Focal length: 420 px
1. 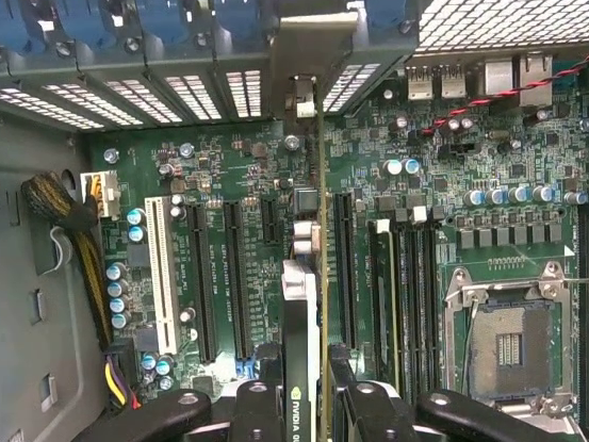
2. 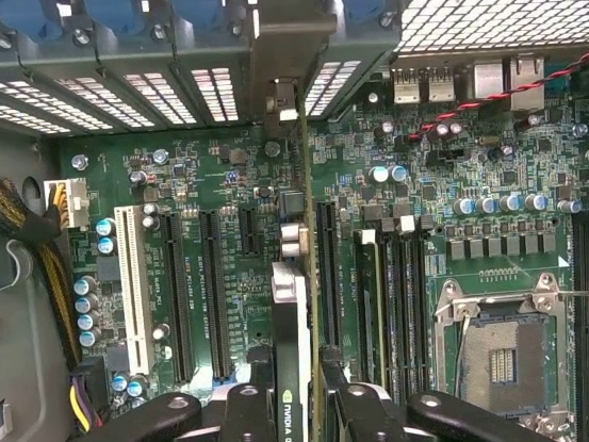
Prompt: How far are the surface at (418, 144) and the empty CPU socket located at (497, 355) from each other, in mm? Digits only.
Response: 127

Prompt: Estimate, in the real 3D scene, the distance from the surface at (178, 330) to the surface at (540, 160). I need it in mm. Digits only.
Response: 219

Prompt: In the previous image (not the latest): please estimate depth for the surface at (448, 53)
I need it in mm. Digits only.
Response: 203

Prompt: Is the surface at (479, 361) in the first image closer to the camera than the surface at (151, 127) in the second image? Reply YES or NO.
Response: NO

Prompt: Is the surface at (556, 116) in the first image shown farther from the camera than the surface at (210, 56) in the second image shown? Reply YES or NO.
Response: YES

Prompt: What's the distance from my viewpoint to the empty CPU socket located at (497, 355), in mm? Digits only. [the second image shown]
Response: 238

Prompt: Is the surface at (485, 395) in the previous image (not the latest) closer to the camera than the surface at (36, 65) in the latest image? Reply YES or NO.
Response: NO

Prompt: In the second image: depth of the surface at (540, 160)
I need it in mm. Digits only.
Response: 237

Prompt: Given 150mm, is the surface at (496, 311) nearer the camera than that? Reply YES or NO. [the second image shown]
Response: NO

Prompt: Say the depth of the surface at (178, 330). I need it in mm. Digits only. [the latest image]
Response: 218

